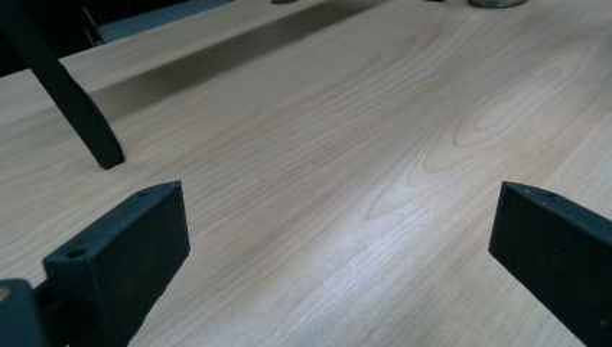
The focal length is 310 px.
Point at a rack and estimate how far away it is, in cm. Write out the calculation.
Pixel: (68, 93)
Endpoints: (47, 91), (69, 75)
Span in the image = √((69 − 47)² + (91 − 75)²) = 27 px
Physical span ≈ 1.6 cm
Depth = focal length × physical span / span in the image = 310 × 1.6 / 27 = 18.4 cm
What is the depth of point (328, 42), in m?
0.37
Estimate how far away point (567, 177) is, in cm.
17.5
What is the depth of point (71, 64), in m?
0.37
